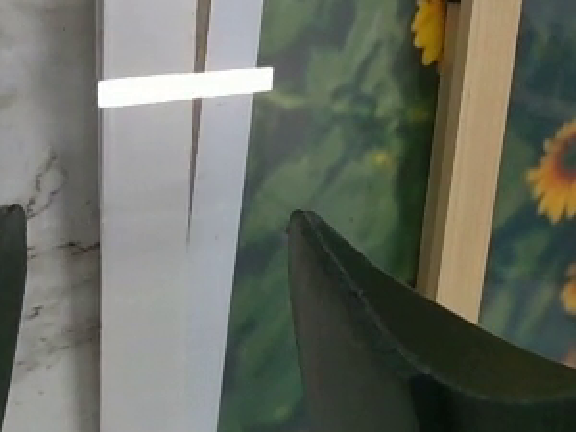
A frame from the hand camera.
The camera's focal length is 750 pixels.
(1) How far off is the spot at pixel (454, 375) from the spot at pixel (185, 191), in millimetres? Just the number.
Solution: 135
(2) From this vantage point, how far off is the spot at pixel (264, 413), in millimetres? Just the number.
Solution: 244
(3) What distance is the spot at pixel (534, 154) from the camera at, in millimetres? Just the number.
Solution: 282
